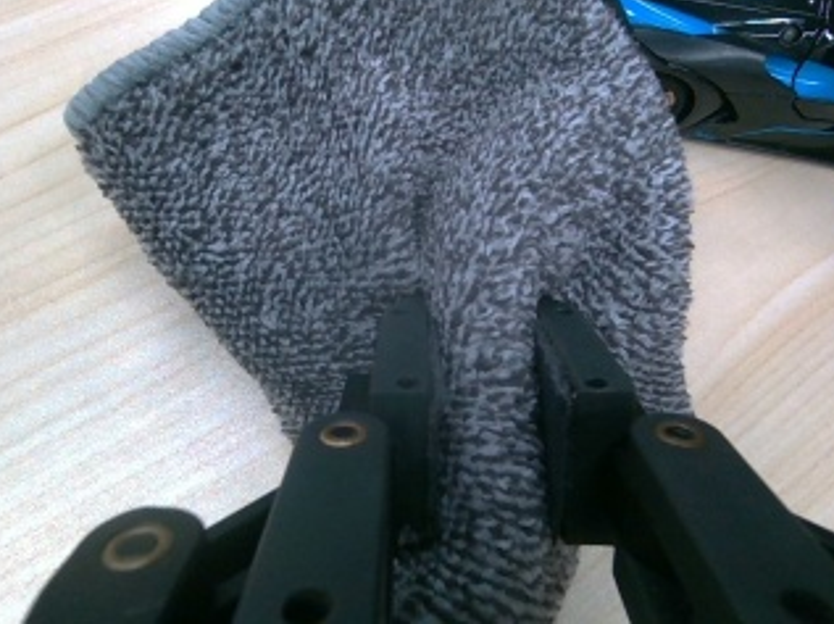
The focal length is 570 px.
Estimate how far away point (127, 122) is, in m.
0.09
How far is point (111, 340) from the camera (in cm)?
12.5
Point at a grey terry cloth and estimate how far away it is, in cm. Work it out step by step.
Pixel: (356, 148)
Edge pixels: (266, 387), (663, 114)
Size in pixels = sqrt((663 - 266)**2 + (387 - 114)**2) = 482 px
True size ~ 7.9 cm
Depth = focal length * true size / size in pixels = 570 * 7.9 / 482 = 9.3 cm
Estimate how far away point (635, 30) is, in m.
0.13
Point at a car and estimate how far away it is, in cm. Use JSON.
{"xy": [822, 77], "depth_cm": 13.5}
